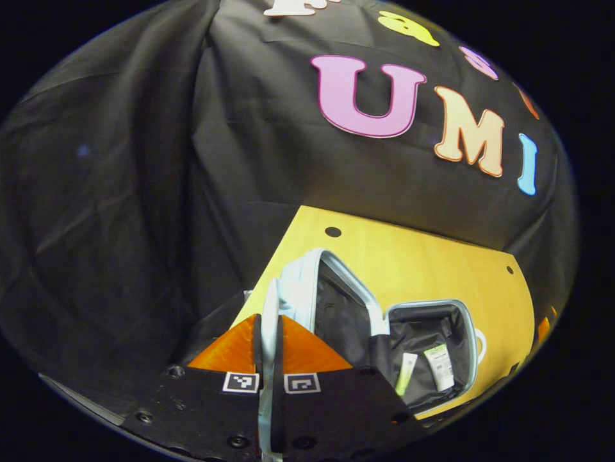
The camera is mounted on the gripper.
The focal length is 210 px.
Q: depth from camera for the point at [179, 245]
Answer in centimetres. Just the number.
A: 63.0
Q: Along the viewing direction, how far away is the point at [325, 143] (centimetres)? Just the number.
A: 58.6
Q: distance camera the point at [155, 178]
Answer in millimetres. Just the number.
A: 464
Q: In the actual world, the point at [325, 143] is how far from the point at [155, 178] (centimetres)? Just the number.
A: 53.2
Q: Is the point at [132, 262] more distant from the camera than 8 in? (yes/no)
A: yes
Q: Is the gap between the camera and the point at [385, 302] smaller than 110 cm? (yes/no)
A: yes
